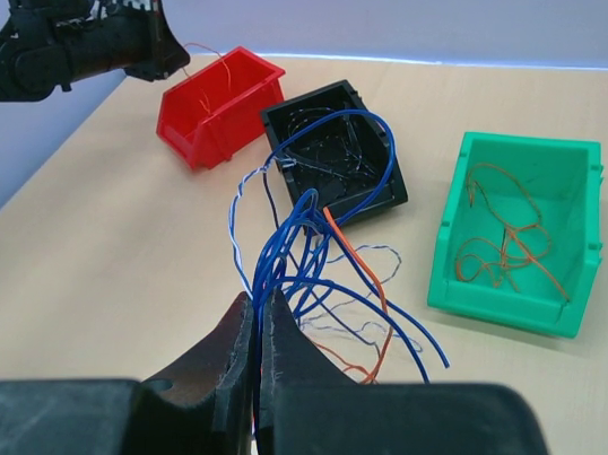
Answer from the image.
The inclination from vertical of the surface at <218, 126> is 6°.
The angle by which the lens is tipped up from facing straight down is 40°.
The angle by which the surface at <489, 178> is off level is 86°.
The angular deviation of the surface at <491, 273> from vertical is 88°.
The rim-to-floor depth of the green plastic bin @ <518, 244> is 74 millimetres.
